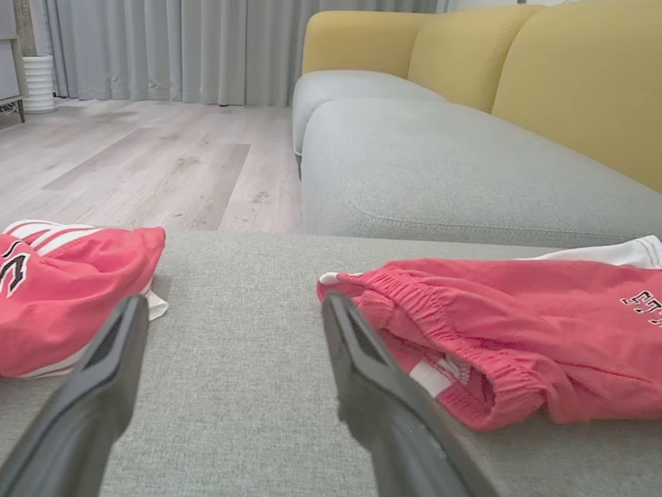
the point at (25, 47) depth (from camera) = 9ft.
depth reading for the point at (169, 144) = 7ft.
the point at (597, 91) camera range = 4ft.
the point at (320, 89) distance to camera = 6ft.
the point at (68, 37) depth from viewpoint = 10ft.
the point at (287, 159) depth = 7ft.
